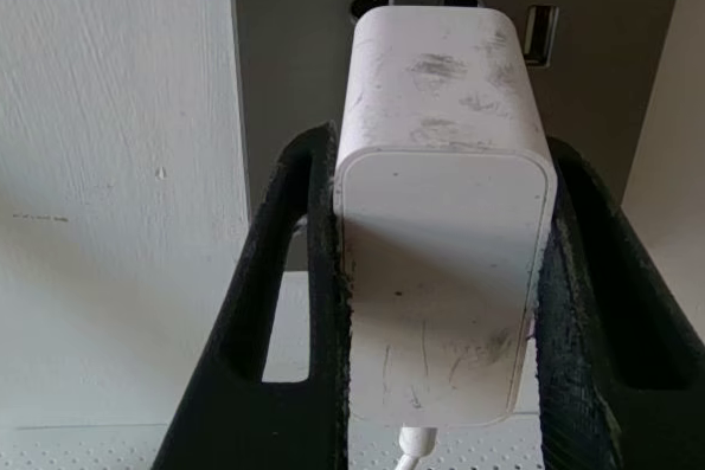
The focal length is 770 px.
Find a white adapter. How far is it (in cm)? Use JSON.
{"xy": [444, 180], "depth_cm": 10.1}
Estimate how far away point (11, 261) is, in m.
0.189
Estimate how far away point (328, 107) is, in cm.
16.1
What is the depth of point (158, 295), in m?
0.198
